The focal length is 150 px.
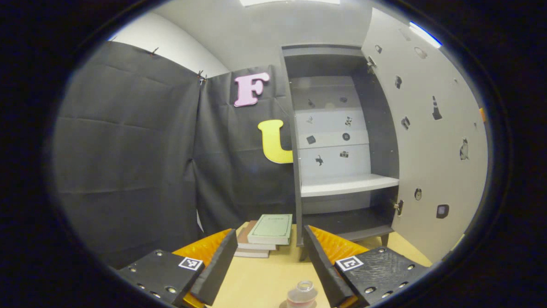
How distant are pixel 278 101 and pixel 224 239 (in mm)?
1038

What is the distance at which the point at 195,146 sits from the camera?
3.436 ft

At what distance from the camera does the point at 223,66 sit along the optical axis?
82.97 inches

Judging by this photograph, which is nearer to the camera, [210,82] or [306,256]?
[306,256]

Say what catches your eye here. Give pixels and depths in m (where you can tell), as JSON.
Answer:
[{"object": "cabinet", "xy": [340, 140], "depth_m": 0.687}, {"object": "bottle", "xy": [301, 296]}]

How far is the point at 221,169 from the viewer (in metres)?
1.00

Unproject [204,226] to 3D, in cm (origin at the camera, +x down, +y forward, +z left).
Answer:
(67.9, 99.3, 56.9)

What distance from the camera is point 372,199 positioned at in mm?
592

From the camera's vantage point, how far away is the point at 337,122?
2.282 ft

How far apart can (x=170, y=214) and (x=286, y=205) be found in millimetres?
788

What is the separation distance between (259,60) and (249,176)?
2395 millimetres

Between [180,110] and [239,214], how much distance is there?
1.02 meters

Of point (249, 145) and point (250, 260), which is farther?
point (249, 145)

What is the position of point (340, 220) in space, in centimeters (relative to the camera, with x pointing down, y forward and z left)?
(32.8, 53.3, -29.4)

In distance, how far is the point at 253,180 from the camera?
963 mm

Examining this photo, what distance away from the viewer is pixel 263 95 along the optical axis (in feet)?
3.40

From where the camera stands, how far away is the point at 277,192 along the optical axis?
3.064 ft

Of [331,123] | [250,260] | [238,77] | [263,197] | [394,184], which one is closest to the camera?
[394,184]
